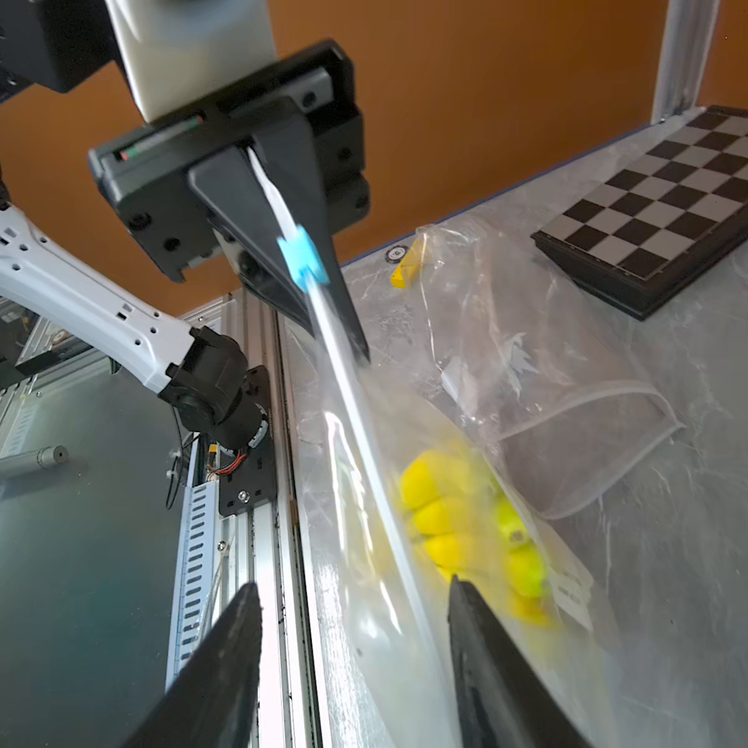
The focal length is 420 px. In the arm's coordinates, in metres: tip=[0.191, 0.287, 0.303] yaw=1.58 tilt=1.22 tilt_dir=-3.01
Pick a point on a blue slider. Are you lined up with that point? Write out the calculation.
Blue slider: pixel (302, 260)
Where the gripper would land if lowered vertically: (488, 723)
Offset right in the image ≈ -0.009 m
Offset up in the image ≈ 0.088 m
Image right, in the arm's axes = (cos(yaw), sin(yaw)) = (cos(1.58), sin(1.58)) = (-0.009, 1.000)
Image up, in the arm's axes = (-sin(yaw), cos(yaw)) = (-1.000, -0.009)
Move = offset right × image right + offset up × image up = -0.009 × (-0.009, 1.000) + 0.088 × (-1.000, -0.009) = (-0.088, -0.010) m
Goal = tip + move = (0.191, 0.287) + (-0.088, -0.010) = (0.103, 0.277) m
Distance to move = √((-0.088)² + (-0.010)²) = 0.089 m
Lined up (within 0.02 m)? 0.089 ≥ 0.02, so no
